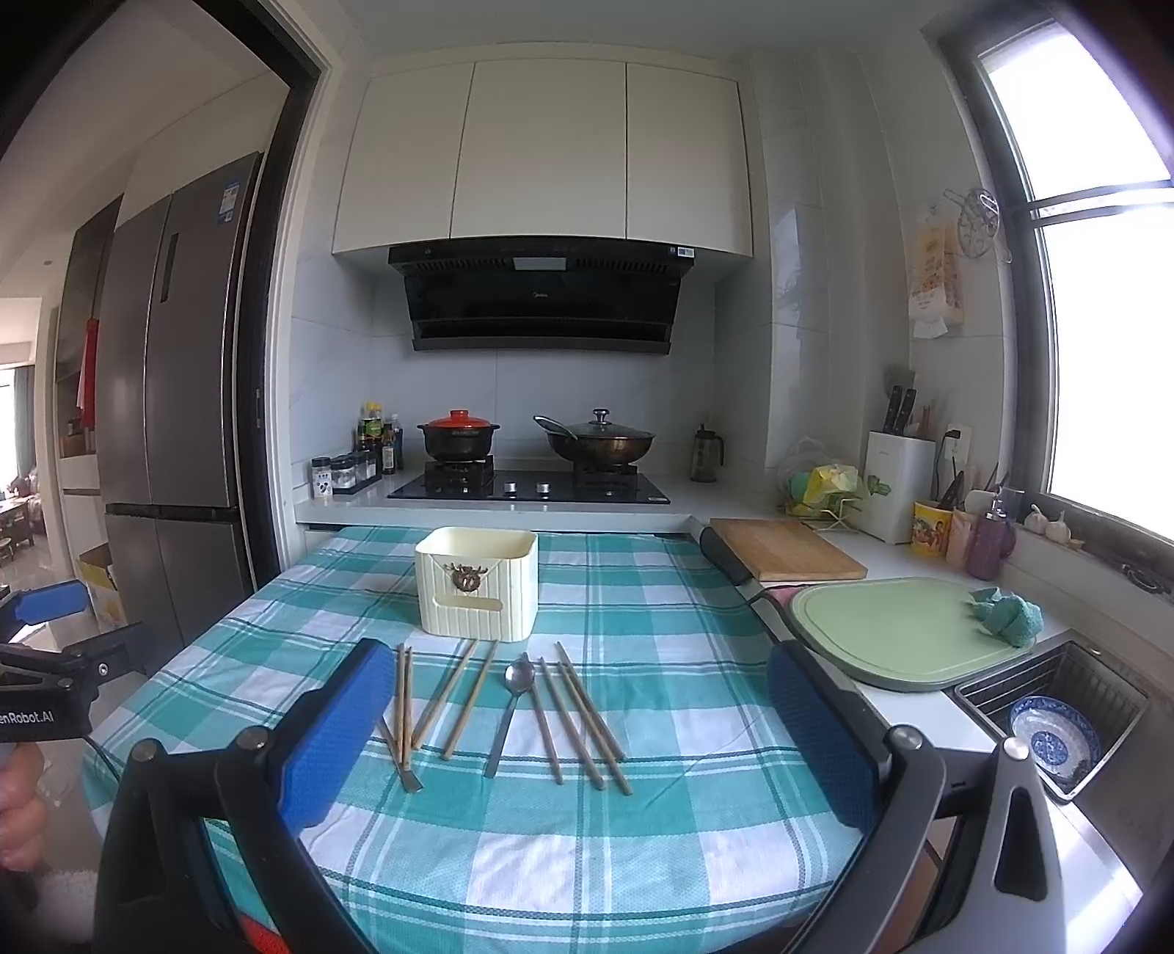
**Which side of centre, right or left, is the only one the part of the green cutting board at x=888, y=632 is absent from?**
Left.

**If the green cutting board at x=888, y=632 were pushed a little toward the right edge of the frame, would it get farther from the centre?**
Yes.

